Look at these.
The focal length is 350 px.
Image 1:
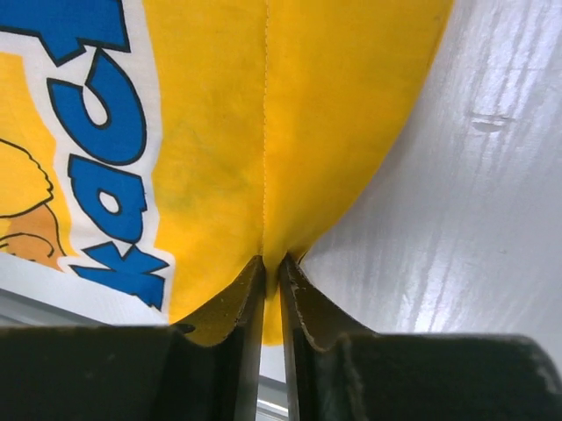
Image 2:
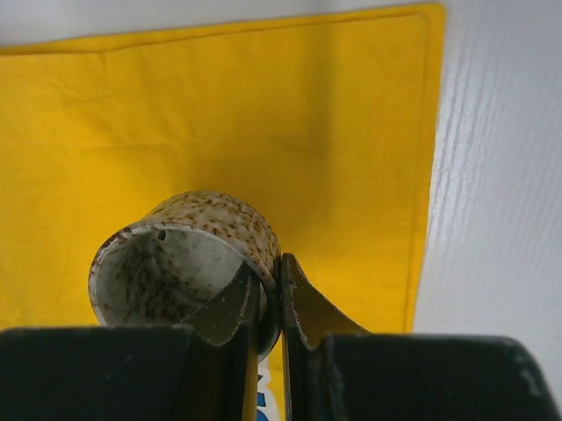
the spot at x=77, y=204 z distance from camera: 0.201m
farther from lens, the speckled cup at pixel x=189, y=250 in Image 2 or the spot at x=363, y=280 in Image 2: the spot at x=363, y=280 in Image 2
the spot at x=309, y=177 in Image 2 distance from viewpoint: 0.165m
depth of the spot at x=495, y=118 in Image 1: 0.089m
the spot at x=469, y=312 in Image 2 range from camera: 0.187m
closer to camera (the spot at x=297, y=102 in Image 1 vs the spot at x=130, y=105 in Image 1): the spot at x=297, y=102 in Image 1
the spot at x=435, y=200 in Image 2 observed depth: 0.161m
